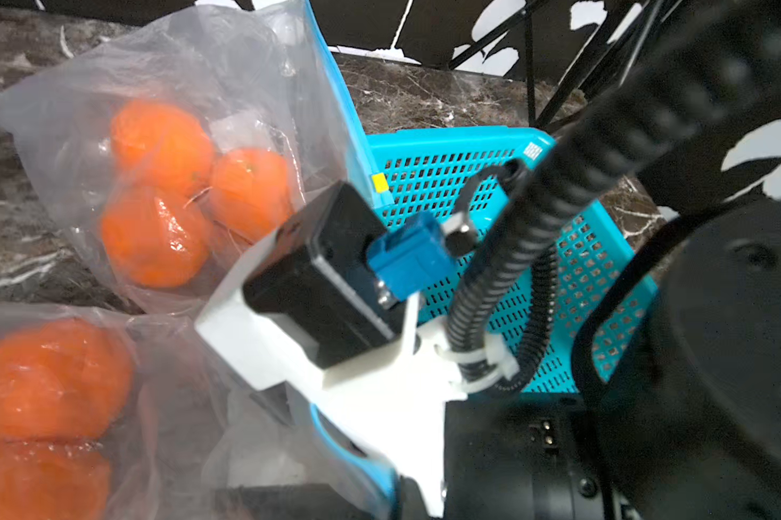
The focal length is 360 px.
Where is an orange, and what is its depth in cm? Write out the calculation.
Position in the image: (50, 379)
Edge pixels: (47, 323), (47, 438)
Span in pixels = 438 - 323 = 115 px
True span ≈ 6.0 cm
Depth = focal length · true span / span in pixels = 360 · 6.0 / 115 = 18.8 cm
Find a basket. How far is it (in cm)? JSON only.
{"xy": [426, 162], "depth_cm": 34.4}
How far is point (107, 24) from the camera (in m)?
0.39
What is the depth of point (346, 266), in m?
0.09
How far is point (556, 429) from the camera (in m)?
0.12
